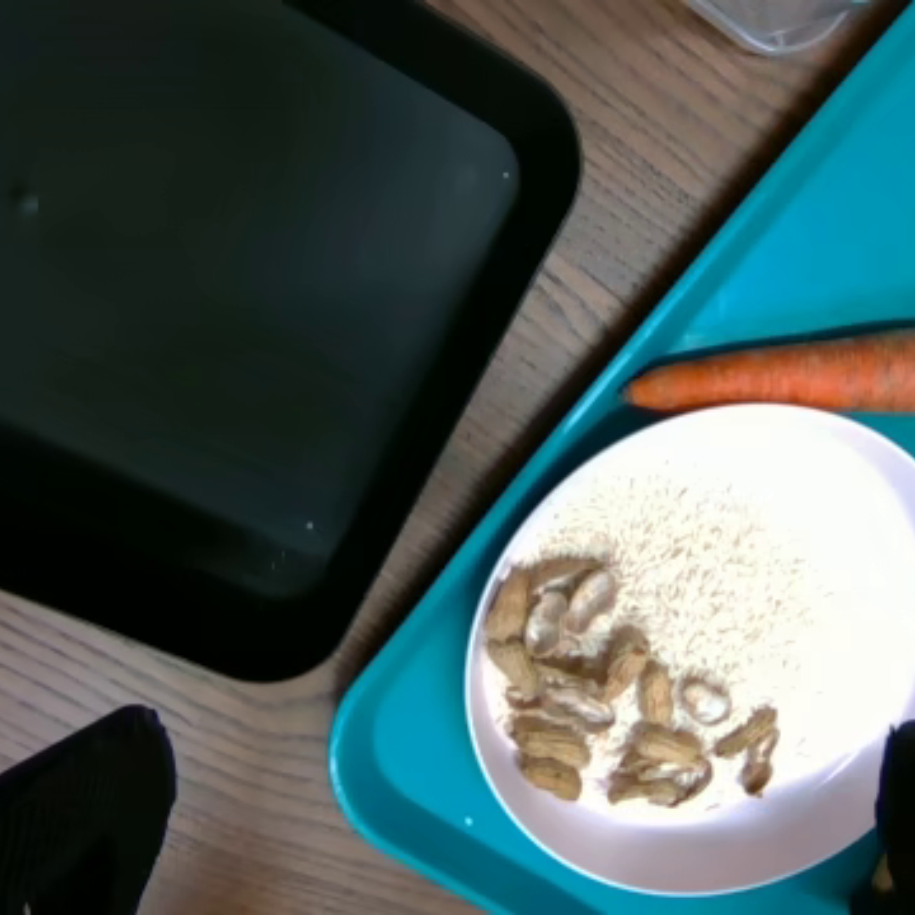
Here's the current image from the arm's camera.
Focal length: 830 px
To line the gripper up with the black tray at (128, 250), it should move 4.6 inches to the left and 0.9 inches up.
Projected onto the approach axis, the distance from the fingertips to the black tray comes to 6.7 inches.
